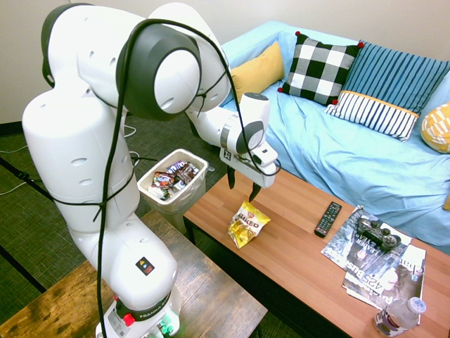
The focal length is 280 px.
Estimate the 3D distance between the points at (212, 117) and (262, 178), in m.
0.237
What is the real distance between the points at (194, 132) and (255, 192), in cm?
28.5
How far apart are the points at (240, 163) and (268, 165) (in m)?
0.105
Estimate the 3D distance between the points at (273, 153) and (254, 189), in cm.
13.6
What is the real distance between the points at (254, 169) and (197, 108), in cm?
36.4
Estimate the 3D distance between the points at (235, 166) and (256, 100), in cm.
24.8
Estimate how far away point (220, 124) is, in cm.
67.6
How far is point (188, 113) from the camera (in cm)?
63.9
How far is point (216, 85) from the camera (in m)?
0.453
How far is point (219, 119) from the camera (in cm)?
68.2
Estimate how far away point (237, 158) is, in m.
0.853
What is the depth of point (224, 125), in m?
0.670
